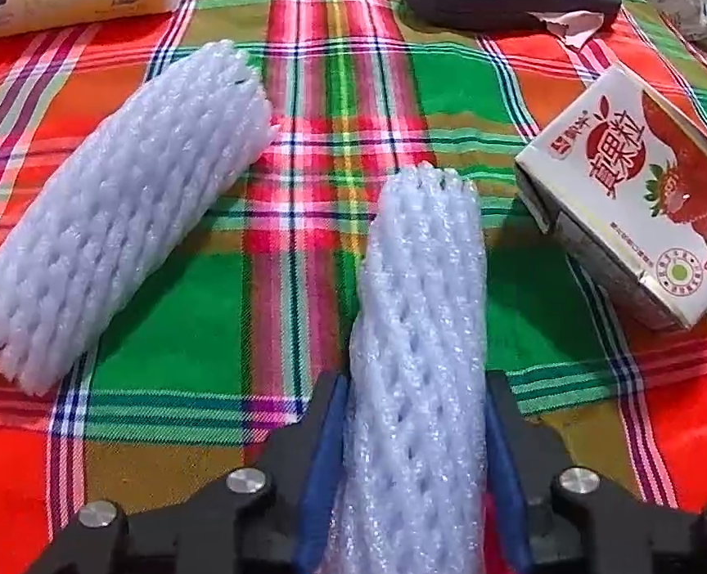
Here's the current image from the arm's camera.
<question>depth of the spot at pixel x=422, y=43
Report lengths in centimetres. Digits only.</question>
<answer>22.0</answer>
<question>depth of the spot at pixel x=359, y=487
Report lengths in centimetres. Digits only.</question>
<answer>9.2</answer>
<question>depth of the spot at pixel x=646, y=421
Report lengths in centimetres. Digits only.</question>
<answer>12.9</answer>
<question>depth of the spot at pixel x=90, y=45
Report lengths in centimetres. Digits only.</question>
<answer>20.6</answer>
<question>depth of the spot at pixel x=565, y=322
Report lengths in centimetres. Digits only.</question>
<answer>14.5</answer>
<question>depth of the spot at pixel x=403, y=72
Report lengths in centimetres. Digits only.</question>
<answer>20.5</answer>
